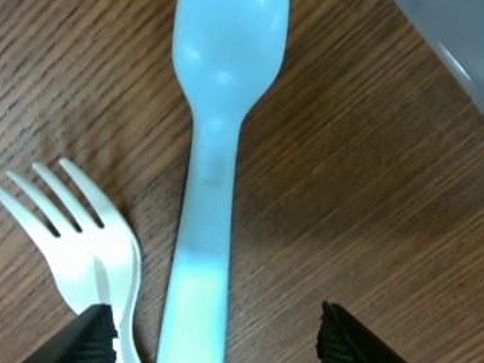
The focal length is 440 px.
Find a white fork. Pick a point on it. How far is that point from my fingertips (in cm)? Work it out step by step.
Where the fingertips would meet: pixel (218, 316), depth ≈ 9.5 cm
White fork: pixel (92, 256), depth ≈ 12.6 cm
Ahead = object depth - fingertip depth = 12.6 - 9.5 = 3.1 cm
Right of the fingertips ≈ -3.7 cm
Down from the fingertips ≈ -0.7 cm
Distance = √(ahead² + right² + down²) = √(3.1² + (-3.7)² + (-0.7)²) = 4.9 cm
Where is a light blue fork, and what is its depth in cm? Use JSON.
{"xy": [231, 11], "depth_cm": 9.7}
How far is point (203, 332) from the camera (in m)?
0.137
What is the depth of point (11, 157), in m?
0.116
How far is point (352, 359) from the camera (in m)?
0.071
